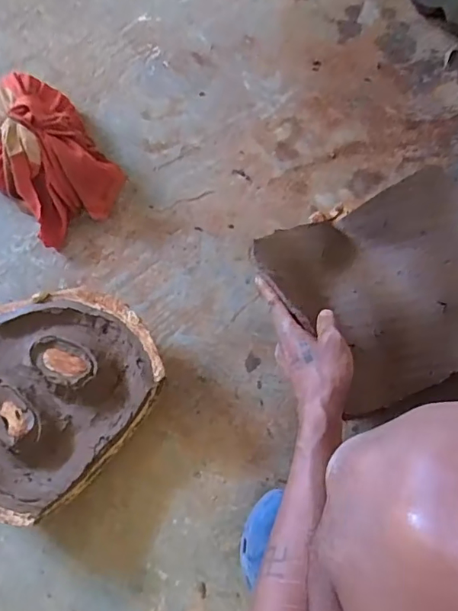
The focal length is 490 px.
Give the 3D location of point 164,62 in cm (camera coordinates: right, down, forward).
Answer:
(-10.2, -37.8, 80.6)

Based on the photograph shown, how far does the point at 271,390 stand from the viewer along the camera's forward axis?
640 mm

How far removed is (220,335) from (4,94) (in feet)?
1.492

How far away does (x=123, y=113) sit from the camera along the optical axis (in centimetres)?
77.6

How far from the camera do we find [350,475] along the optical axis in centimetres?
22.1

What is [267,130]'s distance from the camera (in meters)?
0.768

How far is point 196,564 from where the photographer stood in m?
0.567

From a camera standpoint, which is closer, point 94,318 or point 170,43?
point 94,318

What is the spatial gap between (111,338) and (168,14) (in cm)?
55.9

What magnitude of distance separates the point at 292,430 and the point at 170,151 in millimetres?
450

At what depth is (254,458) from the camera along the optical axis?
0.611m

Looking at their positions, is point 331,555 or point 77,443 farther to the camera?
point 77,443

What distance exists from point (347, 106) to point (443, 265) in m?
0.305

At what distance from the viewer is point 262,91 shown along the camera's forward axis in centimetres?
79.1

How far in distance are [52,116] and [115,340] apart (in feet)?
1.107

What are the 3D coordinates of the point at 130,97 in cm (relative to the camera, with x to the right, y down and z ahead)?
(-15.2, -31.5, 78.0)

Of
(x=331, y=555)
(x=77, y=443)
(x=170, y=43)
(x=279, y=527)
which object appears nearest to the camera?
(x=331, y=555)

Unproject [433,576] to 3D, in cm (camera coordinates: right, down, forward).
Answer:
(7.4, 9.9, 17.3)

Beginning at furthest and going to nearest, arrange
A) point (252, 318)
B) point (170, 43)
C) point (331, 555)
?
point (170, 43) → point (252, 318) → point (331, 555)

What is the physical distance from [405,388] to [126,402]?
1.102ft

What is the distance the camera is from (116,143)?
76.3cm

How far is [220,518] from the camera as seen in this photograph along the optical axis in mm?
584
